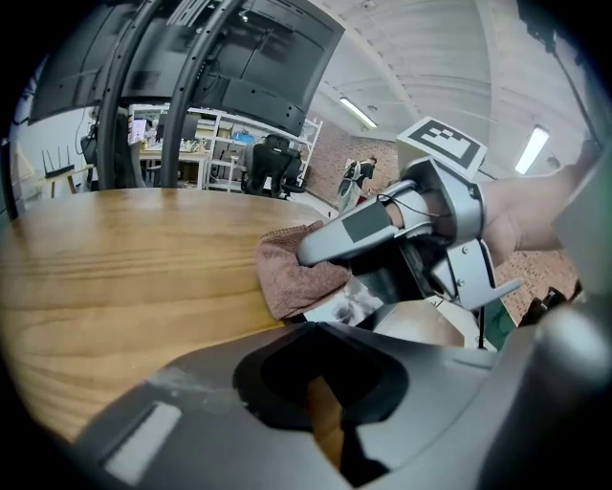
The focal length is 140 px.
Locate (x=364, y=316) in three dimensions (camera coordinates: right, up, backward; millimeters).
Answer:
(65, -78, -154)

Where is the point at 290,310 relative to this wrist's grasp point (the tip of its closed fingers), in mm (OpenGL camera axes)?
(-24, -2, -14)

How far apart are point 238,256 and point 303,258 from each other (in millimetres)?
103

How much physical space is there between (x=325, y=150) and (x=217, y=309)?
5445 mm

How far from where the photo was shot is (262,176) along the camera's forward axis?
1.67m

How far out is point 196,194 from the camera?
30.4cm

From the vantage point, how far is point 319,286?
0.396 feet

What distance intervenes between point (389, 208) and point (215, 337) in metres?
0.17

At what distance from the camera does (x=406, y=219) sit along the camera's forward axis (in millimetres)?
103

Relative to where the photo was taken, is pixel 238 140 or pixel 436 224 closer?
pixel 436 224

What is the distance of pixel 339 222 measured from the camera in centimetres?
11.5

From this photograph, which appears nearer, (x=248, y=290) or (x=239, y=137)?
(x=248, y=290)

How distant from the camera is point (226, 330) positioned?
100 millimetres

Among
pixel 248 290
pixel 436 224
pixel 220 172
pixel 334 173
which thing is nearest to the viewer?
pixel 436 224

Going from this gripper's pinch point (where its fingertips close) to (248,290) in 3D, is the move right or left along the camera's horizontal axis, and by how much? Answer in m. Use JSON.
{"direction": "left", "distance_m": 0.071}

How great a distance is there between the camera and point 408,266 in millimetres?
129

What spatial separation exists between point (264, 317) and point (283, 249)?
0.07 metres

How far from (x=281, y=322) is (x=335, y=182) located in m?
4.82

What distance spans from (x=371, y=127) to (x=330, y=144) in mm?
1466

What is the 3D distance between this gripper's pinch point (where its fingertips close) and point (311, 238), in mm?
64

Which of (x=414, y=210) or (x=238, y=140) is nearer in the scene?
(x=414, y=210)

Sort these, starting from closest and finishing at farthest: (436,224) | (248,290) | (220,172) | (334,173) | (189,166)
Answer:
(436,224) → (248,290) → (189,166) → (220,172) → (334,173)

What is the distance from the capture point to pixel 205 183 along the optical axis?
7.406 feet

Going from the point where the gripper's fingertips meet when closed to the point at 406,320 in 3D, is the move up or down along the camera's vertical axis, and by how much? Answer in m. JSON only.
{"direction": "down", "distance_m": 0.050}

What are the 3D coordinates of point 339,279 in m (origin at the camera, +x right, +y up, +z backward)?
(0.027, -0.026, -0.120)

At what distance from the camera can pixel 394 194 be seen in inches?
4.11

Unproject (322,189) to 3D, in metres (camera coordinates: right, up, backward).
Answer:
(0.483, 2.053, -4.719)
